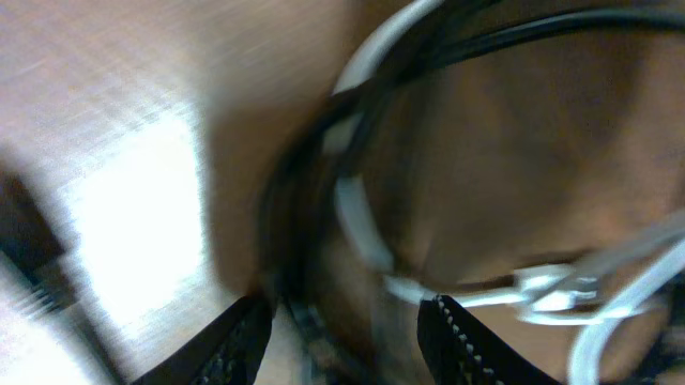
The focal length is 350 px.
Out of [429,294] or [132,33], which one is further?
[429,294]

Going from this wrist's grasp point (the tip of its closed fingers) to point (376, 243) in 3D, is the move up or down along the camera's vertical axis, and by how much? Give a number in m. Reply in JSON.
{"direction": "up", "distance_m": 0.020}

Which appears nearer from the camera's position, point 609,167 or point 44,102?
point 44,102

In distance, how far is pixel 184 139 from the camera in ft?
0.254

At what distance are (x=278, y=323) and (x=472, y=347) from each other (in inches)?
2.14

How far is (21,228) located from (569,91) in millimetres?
135

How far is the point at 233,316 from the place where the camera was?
0.258ft

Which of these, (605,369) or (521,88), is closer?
(521,88)

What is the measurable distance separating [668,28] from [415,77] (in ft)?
0.213

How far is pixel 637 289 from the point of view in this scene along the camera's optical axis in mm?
116

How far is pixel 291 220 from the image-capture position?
0.088 metres

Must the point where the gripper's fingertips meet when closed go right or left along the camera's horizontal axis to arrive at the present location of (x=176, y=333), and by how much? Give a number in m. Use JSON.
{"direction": "left", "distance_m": 0.045}

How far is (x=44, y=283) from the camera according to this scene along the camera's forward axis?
84 millimetres

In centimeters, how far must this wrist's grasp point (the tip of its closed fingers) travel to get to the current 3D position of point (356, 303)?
0.7

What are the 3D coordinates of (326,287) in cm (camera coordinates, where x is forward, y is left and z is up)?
(9.7, 0.5, -2.6)

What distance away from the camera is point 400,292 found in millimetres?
101

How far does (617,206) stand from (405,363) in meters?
0.080

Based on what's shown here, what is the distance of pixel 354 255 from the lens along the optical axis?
94 millimetres

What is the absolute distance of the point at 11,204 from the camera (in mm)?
76

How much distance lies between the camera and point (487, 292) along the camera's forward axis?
0.349 ft

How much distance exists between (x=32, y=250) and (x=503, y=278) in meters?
0.125

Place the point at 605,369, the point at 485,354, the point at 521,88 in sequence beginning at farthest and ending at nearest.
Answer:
the point at 605,369, the point at 521,88, the point at 485,354

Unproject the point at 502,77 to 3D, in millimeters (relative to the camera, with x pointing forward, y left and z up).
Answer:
(83, -38, 28)

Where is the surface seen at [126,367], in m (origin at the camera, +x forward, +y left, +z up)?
(0.096, 0.061, -0.049)

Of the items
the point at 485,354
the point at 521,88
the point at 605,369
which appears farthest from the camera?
the point at 605,369

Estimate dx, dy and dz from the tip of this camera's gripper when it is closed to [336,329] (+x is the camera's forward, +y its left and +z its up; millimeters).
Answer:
(7, 2, -7)
